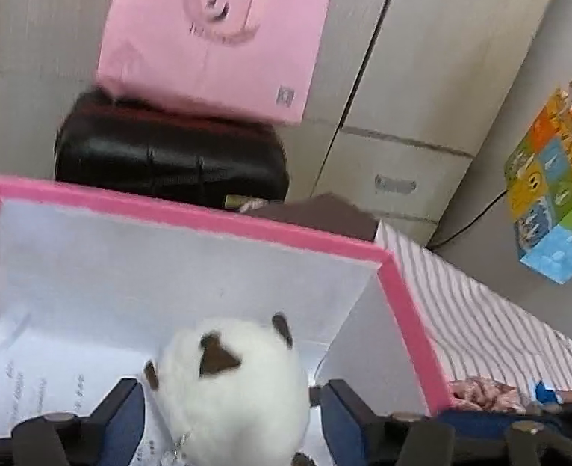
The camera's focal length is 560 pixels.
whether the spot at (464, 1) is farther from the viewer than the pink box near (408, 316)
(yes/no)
yes
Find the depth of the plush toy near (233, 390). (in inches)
9.6 inches
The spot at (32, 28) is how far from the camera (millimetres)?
807 millimetres
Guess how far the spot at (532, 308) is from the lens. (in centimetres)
96.7 centimetres
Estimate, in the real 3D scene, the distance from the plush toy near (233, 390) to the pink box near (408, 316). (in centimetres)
9.2 centimetres
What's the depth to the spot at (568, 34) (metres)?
0.968 metres
